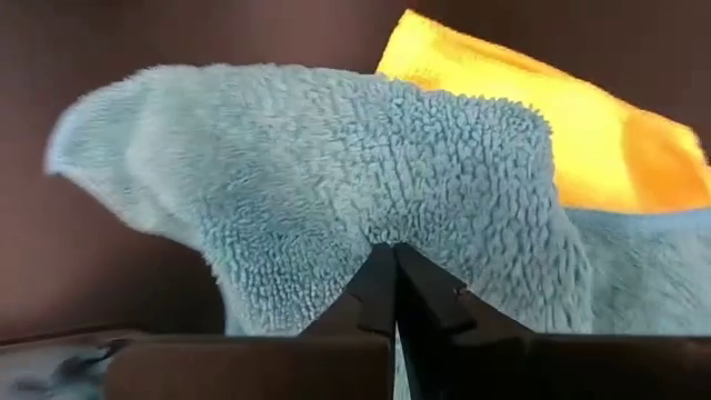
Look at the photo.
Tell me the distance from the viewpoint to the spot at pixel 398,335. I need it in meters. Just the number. 0.092
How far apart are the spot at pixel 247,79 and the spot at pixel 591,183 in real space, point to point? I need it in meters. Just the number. 0.122
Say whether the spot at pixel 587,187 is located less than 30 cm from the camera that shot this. Yes.
